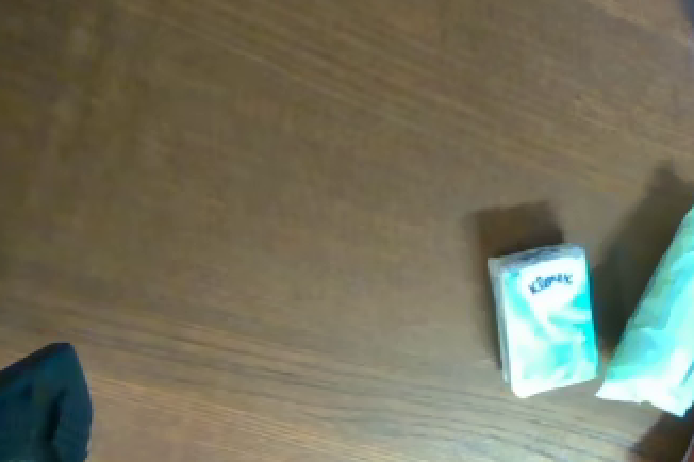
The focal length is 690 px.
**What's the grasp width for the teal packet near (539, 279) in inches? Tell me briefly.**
Approximately 2.0 inches.

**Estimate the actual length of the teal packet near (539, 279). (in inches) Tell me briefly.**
It measures roughly 3.1 inches.

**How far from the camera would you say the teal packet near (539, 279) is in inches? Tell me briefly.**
Its depth is about 14.9 inches.

